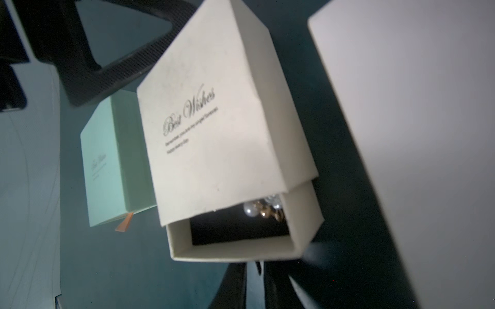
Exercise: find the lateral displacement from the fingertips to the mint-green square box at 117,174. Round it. 10 cm left.
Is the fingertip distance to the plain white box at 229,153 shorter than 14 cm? Yes.
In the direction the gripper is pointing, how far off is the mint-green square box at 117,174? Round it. About 5 cm.
